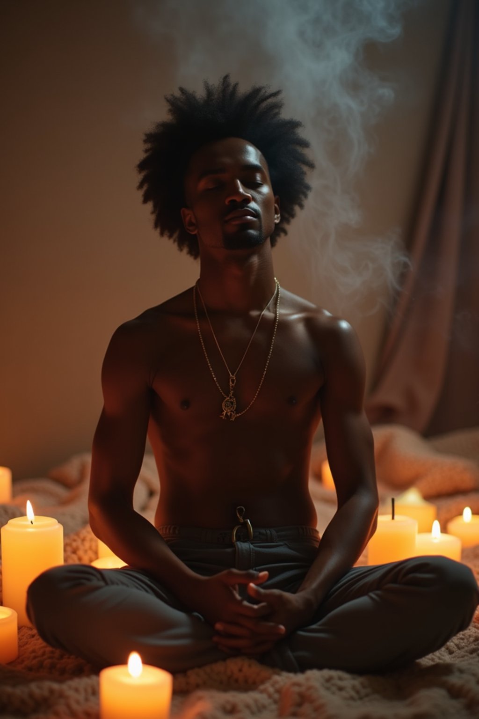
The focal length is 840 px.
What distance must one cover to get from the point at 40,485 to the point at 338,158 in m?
2.03

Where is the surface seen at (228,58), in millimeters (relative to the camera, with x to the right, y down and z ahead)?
(-46, -1320, 3666)

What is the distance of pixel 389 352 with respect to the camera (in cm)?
417

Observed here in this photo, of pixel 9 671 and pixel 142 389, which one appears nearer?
pixel 9 671

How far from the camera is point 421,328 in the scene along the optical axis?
4105 mm

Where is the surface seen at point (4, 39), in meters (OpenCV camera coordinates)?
(-0.91, -1.24, 3.25)

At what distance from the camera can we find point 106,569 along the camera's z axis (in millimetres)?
1843

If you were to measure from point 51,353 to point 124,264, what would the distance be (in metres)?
0.50

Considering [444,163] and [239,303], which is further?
[444,163]

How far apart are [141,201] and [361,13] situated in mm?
1282

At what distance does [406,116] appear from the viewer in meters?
4.05

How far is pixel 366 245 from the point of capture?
408 cm

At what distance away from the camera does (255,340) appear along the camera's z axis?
215 centimetres

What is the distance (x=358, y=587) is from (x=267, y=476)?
35 centimetres

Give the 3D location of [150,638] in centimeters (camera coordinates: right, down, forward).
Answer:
(-18, 58, 172)

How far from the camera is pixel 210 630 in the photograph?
180 centimetres

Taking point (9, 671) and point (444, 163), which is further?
point (444, 163)

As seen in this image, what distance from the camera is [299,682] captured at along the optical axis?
1.64m

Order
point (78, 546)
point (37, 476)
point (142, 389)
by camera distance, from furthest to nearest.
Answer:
point (37, 476)
point (78, 546)
point (142, 389)

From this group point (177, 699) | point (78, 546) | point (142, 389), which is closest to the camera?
point (177, 699)

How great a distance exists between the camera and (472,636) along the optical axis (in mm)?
2035

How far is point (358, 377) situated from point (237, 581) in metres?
0.65

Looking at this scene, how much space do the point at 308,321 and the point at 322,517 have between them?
3.65 ft
